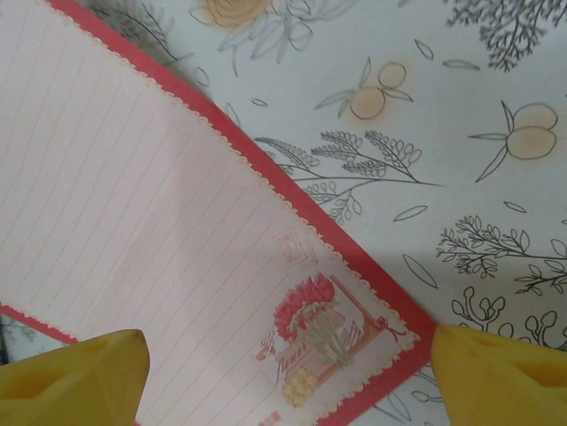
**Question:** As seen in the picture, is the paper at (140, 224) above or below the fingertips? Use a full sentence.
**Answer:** The paper at (140, 224) appears above the fingertips in the picture.

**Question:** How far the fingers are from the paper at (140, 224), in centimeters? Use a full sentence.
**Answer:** The paper at (140, 224) is located 10.5cm from the end effector's fingertips.

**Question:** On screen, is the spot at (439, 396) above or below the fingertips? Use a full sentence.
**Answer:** In the picture, the spot at (439, 396) is below the fingertips.

